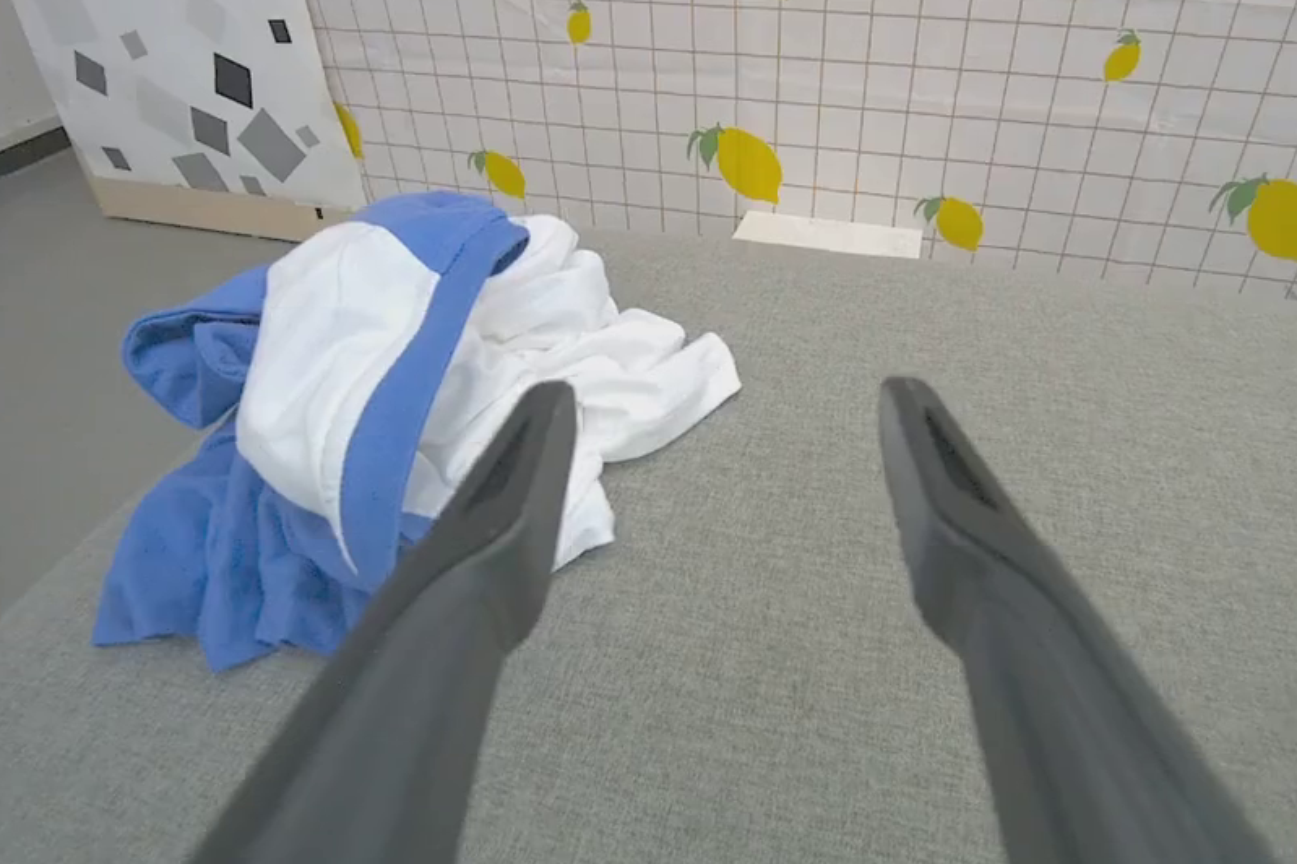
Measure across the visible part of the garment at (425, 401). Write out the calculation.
Real size ≈ 18.5 cm
Opposite edges: (239, 410), (738, 388)
Size in pixels = √((738 − 239)² + (410 − 388)²) = 499 px
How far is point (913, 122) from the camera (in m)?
0.898
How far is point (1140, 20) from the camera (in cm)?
77.9
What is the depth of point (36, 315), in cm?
113.4
